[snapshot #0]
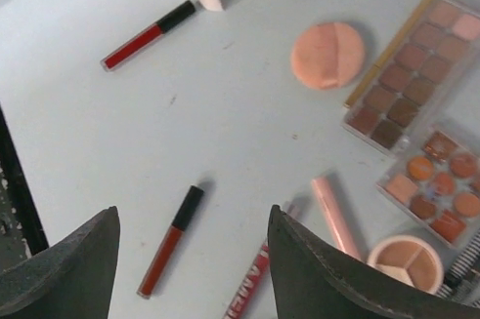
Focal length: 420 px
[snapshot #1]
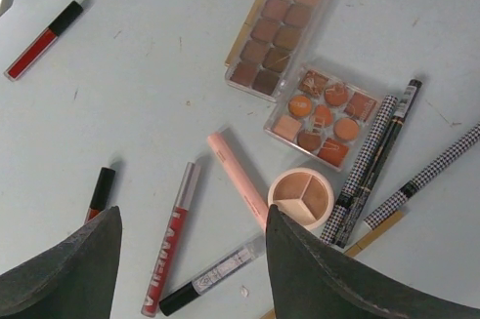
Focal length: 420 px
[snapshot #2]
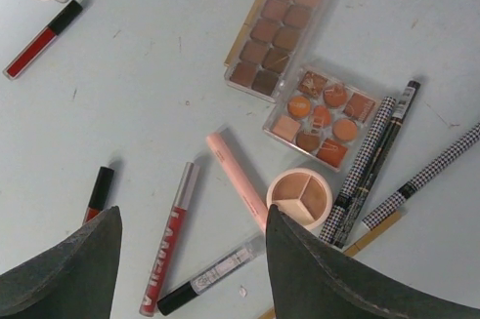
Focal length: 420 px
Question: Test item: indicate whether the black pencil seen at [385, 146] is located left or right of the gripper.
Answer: right

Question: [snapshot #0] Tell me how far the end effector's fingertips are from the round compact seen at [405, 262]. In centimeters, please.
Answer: 22.3

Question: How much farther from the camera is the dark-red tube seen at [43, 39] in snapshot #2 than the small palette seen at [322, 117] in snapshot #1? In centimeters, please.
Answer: 8.3

